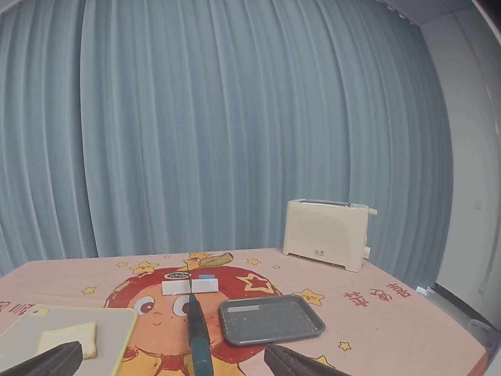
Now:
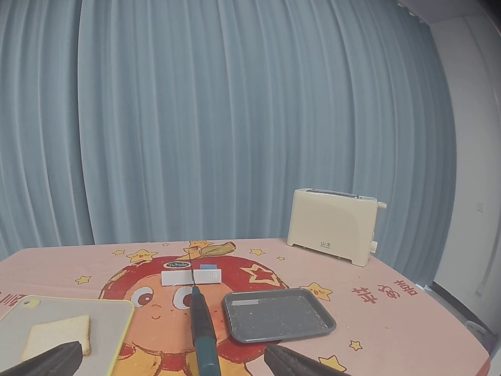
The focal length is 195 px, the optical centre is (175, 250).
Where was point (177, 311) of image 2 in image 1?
[177, 318]
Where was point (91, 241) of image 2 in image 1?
[95, 254]
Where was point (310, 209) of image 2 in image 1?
[303, 219]
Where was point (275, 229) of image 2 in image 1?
[274, 238]
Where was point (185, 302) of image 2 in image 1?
[184, 310]
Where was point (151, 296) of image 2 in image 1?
[153, 304]
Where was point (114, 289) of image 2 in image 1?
[118, 299]
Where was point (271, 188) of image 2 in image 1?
[268, 198]
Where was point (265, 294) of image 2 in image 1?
[259, 301]
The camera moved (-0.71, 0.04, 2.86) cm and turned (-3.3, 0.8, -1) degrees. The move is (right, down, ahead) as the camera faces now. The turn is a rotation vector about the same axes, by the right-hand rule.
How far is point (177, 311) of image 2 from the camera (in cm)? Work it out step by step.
In image 1: (177, 318)
Lens distortion: small
With the camera's turn undone = (177, 318) rotated by (3.3, -0.8, 1) degrees = (173, 306)
Disparity in y = 306 - 311 = -5 px, too small to triangulate
Estimated depth ≈ 30.0 cm
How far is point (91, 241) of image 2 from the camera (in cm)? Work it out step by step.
In image 1: (95, 254)
Lens distortion: small
With the camera's turn undone = (95, 254) rotated by (3.3, -0.8, 1) degrees = (92, 241)
Disparity in x = 92 - 91 = 1 px, too small to triangulate
Estimated depth ≈ 114.5 cm
